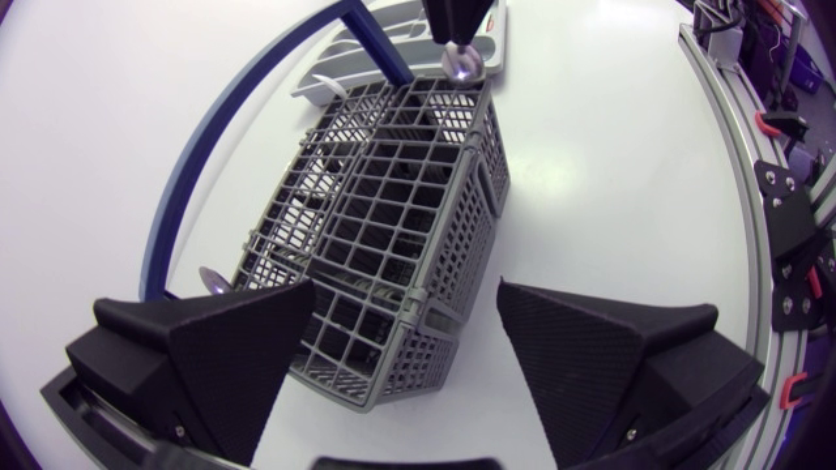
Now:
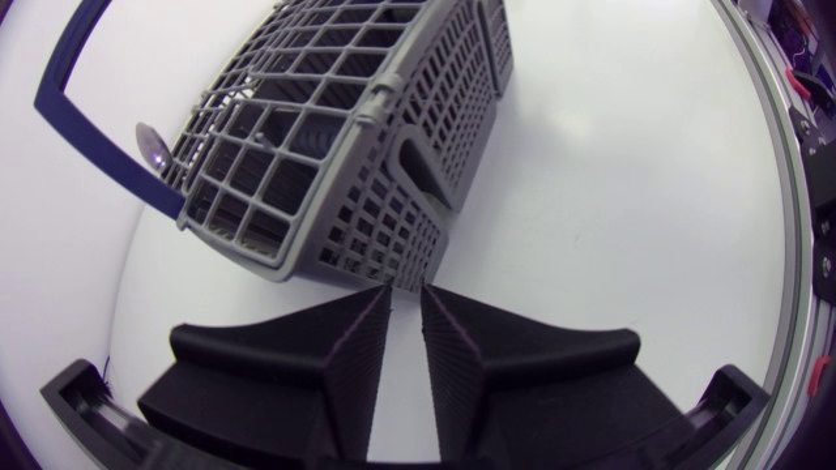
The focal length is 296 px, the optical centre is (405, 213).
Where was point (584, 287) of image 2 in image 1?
hidden
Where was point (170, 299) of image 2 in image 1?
hidden
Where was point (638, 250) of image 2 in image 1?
hidden
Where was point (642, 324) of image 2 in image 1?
hidden
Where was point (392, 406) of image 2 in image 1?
[426, 456]
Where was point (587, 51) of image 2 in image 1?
[566, 150]
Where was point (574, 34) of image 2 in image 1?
[555, 132]
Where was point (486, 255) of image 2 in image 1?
[488, 344]
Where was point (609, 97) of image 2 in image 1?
[584, 196]
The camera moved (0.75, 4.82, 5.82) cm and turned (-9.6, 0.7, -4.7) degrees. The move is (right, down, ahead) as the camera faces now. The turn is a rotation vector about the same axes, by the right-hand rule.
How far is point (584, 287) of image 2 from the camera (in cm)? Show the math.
Same point in image 1: hidden, so can't triangulate
Depth ≈ 14.3 cm
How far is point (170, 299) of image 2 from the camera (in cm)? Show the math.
Same point in image 1: hidden, so can't triangulate
Depth ≈ 28.2 cm
